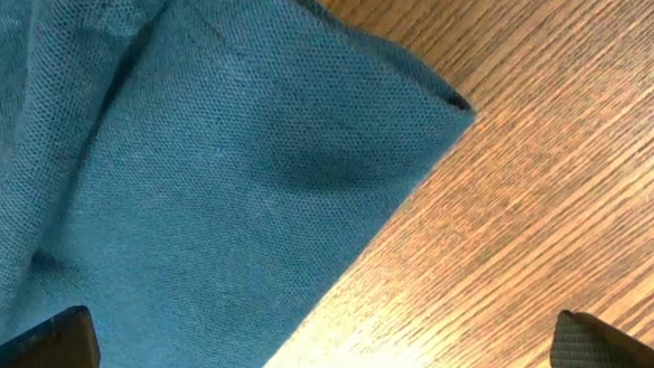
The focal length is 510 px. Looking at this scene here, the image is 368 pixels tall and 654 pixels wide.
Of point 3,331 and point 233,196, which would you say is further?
point 3,331

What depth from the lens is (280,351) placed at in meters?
0.17

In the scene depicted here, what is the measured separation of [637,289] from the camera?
0.15 m

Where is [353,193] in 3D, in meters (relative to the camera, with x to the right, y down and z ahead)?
(0.008, 0.002, 0.145)

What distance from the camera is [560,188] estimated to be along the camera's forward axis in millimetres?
145

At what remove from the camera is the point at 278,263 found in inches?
6.17

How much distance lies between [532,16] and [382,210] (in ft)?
0.22

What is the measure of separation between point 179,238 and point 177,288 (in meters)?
0.02

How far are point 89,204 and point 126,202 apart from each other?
1.3cm

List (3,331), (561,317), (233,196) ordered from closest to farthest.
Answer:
(561,317), (233,196), (3,331)

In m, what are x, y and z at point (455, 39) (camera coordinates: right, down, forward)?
(0.035, -0.040, 0.135)

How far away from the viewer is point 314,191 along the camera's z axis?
14.6 centimetres

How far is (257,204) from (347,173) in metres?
0.03

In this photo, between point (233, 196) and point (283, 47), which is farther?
point (233, 196)

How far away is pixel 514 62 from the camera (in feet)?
0.44

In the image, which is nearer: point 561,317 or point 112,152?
point 561,317

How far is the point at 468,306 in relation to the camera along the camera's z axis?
161mm

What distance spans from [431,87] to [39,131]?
112 mm

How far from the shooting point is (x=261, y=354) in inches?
6.73

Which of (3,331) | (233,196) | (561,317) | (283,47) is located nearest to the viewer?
(561,317)

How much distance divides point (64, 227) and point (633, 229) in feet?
0.57

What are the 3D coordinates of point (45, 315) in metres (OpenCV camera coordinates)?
(-0.097, 0.045, 0.178)

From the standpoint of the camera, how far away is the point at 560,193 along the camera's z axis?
14.5 cm
